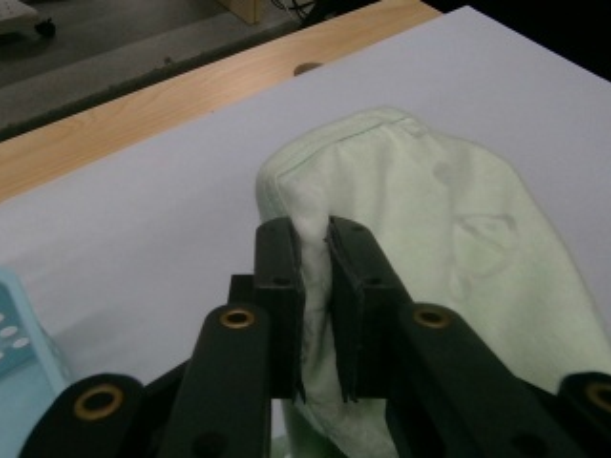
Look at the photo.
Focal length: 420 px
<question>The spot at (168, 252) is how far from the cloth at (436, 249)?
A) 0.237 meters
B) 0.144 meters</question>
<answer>A)</answer>
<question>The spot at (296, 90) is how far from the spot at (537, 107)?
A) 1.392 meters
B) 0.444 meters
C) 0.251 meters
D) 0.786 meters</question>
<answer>C)</answer>
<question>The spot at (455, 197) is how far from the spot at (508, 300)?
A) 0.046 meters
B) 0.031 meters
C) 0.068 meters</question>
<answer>B)</answer>
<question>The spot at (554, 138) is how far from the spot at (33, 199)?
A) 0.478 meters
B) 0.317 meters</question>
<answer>A)</answer>
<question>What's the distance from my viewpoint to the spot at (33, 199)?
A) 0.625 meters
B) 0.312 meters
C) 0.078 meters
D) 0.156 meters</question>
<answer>B)</answer>
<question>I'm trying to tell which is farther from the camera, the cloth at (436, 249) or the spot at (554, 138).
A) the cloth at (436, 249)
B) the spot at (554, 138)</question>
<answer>B)</answer>
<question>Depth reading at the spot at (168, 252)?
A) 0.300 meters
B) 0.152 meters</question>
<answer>A)</answer>
